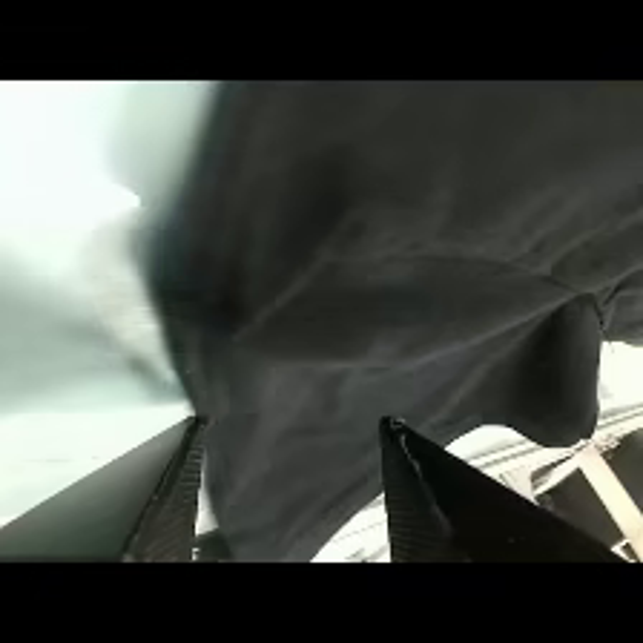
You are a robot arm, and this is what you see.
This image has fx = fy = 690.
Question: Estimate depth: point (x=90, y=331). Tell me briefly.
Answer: Roughly 13.6 cm from the viewpoint.

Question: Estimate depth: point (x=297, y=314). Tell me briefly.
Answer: Roughly 17.0 cm from the viewpoint.

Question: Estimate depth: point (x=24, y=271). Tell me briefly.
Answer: Roughly 11.5 cm from the viewpoint.

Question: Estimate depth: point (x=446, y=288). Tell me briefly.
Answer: Roughly 20.2 cm from the viewpoint.

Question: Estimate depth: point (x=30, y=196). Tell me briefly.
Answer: Roughly 10.4 cm from the viewpoint.

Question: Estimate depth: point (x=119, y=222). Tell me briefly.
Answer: Roughly 11.7 cm from the viewpoint.

